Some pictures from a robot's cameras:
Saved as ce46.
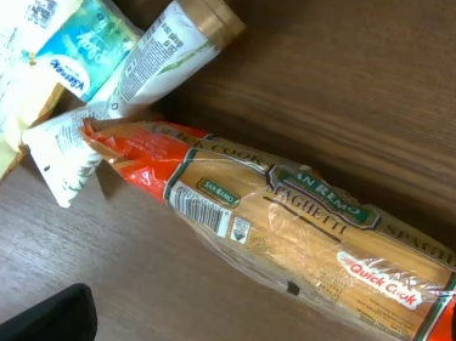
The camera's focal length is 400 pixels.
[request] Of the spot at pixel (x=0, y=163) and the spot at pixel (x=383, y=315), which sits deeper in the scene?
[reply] the spot at pixel (x=0, y=163)
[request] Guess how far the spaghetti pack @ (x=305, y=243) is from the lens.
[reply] 22.7 cm
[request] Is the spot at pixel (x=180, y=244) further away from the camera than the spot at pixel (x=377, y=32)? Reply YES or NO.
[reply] YES
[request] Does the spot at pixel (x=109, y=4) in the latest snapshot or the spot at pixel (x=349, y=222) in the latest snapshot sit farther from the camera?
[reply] the spot at pixel (x=109, y=4) in the latest snapshot
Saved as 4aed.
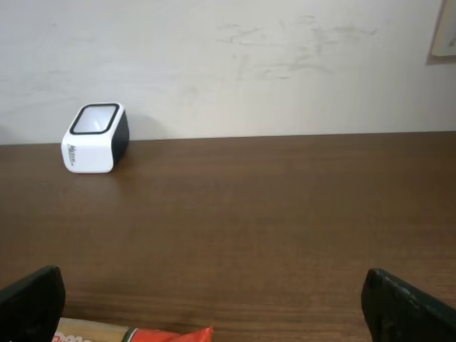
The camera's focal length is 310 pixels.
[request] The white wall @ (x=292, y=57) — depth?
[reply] 55.2 cm
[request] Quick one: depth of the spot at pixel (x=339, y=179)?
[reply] 46.7 cm
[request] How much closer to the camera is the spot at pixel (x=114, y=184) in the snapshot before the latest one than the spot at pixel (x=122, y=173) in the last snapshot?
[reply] 16.6 cm
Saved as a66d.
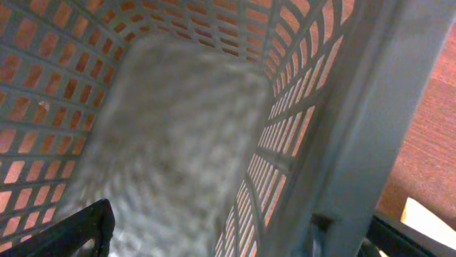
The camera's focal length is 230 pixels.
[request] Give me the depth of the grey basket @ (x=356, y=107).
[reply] 7.0 cm
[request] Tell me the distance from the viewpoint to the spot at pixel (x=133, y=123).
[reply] 29.4 cm
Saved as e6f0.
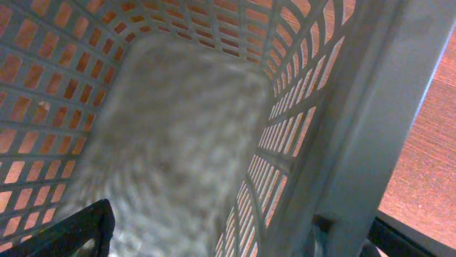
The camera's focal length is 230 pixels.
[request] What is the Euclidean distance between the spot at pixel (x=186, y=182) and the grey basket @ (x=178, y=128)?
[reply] 6.7 cm
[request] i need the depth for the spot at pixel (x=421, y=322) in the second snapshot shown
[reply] 7.1 cm
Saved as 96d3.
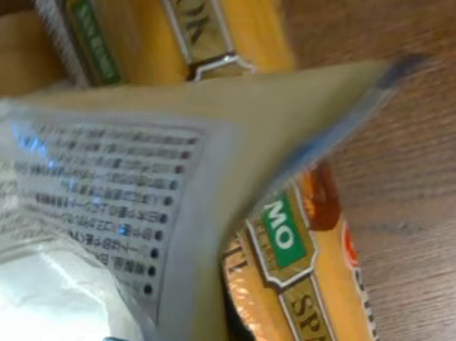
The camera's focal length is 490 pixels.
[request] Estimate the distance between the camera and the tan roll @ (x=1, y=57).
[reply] 18.1 cm
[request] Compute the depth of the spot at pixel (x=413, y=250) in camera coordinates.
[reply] 20.8 cm
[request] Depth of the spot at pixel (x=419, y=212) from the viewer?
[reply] 20.6 cm
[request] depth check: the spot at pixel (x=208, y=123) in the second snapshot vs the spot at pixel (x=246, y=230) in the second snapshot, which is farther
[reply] the spot at pixel (x=208, y=123) in the second snapshot
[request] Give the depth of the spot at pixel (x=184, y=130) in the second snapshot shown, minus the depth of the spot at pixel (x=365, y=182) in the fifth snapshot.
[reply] 42.4 cm
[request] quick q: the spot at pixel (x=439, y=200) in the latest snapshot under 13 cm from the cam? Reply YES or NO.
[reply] NO
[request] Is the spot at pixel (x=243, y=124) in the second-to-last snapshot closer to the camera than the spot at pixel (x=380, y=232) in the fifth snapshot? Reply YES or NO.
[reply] NO
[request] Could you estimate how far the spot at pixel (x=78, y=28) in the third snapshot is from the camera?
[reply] 23.1 cm
